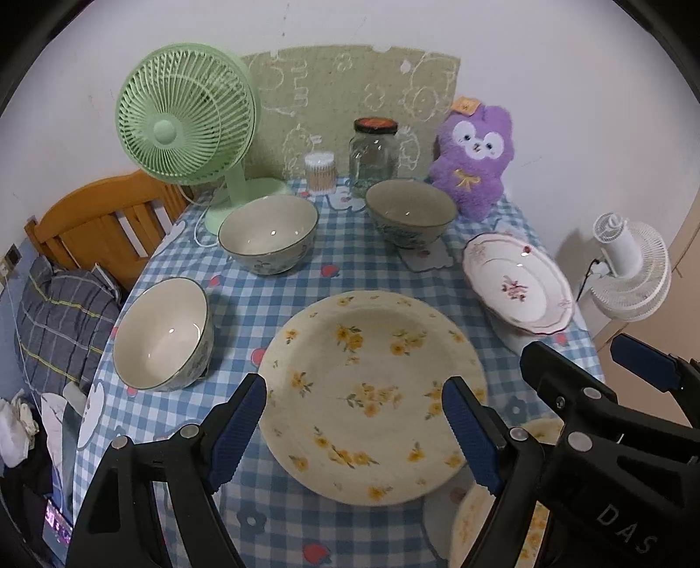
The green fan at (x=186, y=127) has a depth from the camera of 8in.
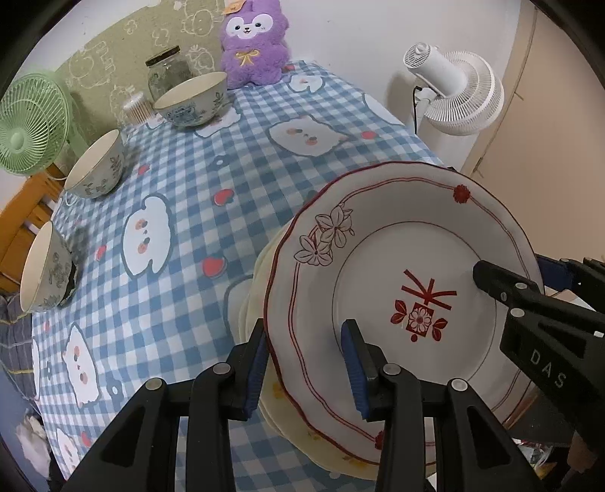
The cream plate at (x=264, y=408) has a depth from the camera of 4in.
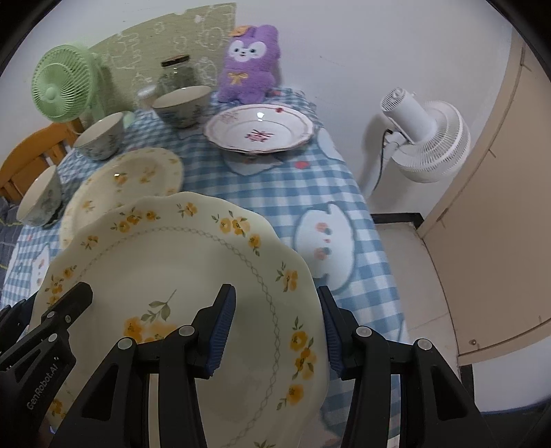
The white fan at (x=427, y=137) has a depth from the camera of 16in.
